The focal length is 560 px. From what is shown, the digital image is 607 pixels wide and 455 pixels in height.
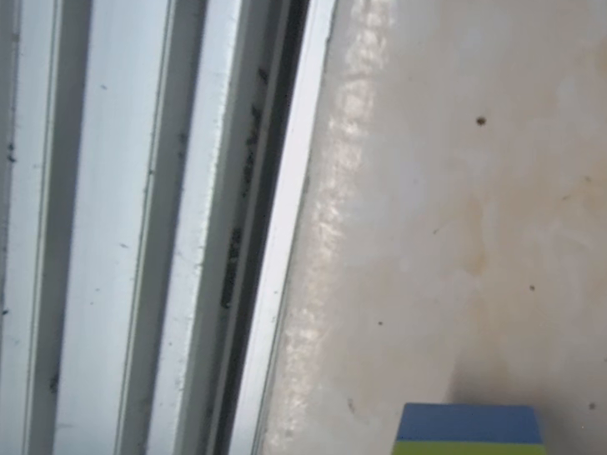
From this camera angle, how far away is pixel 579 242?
4.93 inches

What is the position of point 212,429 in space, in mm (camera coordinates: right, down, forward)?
(-26, 57, 178)

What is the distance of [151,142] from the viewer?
0.166 meters

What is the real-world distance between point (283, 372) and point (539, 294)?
7.5cm

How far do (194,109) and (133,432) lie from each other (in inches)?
3.60

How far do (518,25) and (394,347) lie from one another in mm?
81

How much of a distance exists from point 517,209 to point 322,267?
54mm

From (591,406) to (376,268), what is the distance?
66 millimetres

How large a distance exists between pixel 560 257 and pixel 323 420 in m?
0.079

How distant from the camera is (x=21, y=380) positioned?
7.73 inches

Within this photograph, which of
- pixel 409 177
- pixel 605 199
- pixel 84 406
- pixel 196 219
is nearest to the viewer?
pixel 605 199

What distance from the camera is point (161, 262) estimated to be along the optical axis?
17.3cm

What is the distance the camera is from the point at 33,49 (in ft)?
0.578

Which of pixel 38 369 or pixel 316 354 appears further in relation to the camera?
pixel 38 369

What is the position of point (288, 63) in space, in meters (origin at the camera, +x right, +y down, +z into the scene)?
(-0.002, -0.037, 0.153)

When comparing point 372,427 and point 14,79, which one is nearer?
point 372,427

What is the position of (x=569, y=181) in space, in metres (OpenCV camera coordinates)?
(0.063, -0.011, 0.125)

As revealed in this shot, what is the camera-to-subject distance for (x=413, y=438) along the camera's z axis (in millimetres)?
119

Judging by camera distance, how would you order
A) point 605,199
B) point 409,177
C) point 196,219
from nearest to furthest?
point 605,199
point 409,177
point 196,219

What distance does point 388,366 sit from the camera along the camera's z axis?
15.0 cm

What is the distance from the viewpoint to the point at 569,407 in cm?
13.0

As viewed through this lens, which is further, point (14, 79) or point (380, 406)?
point (14, 79)

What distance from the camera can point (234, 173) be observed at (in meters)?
0.159
